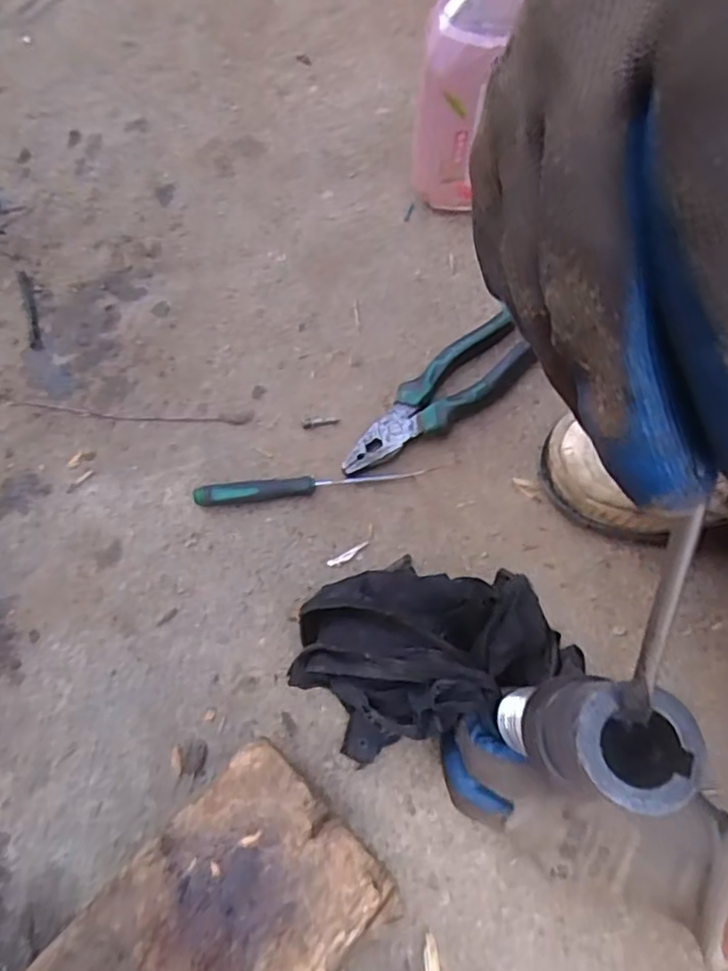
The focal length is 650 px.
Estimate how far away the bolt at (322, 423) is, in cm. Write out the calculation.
Edges: (301, 425), (339, 419)
Actual size parallel to the image plane ≈ 3.1 cm
Apparent size = sqrt((339 - 301)^2 + (425 - 419)^2) = 38 px
Distance from the camera = focal length * actual size / apparent size = 650 * 3.1 / 38 = 53.0 cm
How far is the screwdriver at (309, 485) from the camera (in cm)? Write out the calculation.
Edges: (192, 495), (424, 473)
Actual size parallel to the image plane ≈ 17.5 cm
Apparent size = sqrt((424 - 192)^2 + (495 - 473)^2) = 233 px
Distance from the camera = focal length * actual size / apparent size = 650 * 17.5 / 233 = 48.8 cm
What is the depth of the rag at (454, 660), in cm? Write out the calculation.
Edges: (288, 685), (536, 595)
Actual size parallel to the image plane ≈ 16.1 cm
Apparent size = sqrt((536 - 288)^2 + (685 - 595)^2) = 264 px
Distance from the camera = focal length * actual size / apparent size = 650 * 16.1 / 264 = 39.6 cm
